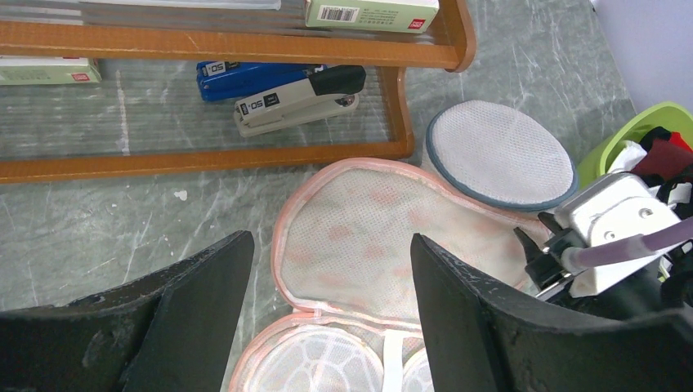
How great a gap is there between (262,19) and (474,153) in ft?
0.795

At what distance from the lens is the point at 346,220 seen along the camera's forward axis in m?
0.333

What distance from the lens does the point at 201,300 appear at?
0.098 metres

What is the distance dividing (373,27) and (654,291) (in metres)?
0.279

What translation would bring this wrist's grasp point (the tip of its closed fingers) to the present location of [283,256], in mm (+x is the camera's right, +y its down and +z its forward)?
(-55, 39, 194)

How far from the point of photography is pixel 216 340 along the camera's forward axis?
0.363 ft

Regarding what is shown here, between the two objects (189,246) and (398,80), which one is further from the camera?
(398,80)

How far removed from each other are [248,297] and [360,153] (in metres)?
0.207

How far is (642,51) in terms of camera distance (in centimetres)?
66.6

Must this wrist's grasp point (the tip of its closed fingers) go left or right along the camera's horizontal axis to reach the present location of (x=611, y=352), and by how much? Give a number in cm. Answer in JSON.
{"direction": "right", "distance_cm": 3.9}

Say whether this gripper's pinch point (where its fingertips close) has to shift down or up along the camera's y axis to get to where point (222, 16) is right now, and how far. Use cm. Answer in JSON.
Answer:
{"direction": "up", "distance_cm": 15.8}

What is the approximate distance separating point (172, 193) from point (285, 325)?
0.596ft

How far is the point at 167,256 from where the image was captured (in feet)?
1.169

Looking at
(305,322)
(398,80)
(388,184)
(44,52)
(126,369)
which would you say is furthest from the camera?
(398,80)

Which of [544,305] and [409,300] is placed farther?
[409,300]

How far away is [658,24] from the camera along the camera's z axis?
64.0cm

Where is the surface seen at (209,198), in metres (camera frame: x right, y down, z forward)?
(-0.148, 0.001, 0.383)

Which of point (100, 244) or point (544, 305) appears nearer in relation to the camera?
point (544, 305)

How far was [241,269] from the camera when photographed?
0.443 feet

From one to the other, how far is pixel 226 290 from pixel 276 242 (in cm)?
22.0

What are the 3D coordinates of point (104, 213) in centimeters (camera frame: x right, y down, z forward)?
(-24.1, 1.5, 34.9)

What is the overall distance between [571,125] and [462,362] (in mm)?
628

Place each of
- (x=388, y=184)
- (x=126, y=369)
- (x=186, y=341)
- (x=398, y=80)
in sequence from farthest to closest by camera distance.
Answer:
(x=398, y=80) > (x=388, y=184) > (x=186, y=341) > (x=126, y=369)

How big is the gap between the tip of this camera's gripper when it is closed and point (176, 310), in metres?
0.074

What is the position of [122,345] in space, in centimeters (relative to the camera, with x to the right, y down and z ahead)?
(-4.1, 2.7, 6.4)

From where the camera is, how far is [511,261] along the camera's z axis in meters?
0.392

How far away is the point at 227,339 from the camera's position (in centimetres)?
12.1
